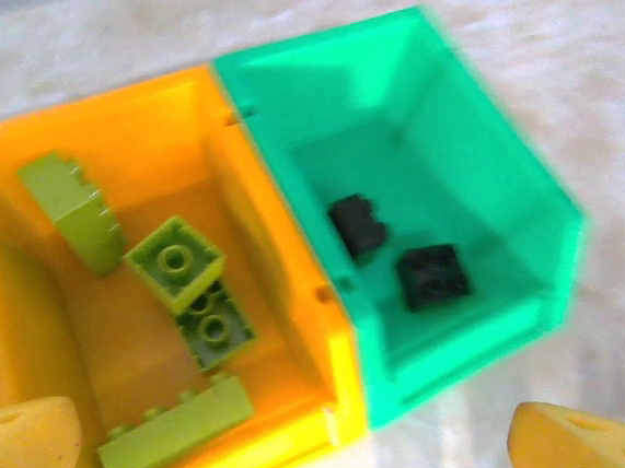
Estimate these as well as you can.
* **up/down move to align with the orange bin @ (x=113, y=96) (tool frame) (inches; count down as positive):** -2
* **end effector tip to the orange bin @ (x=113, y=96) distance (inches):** 6
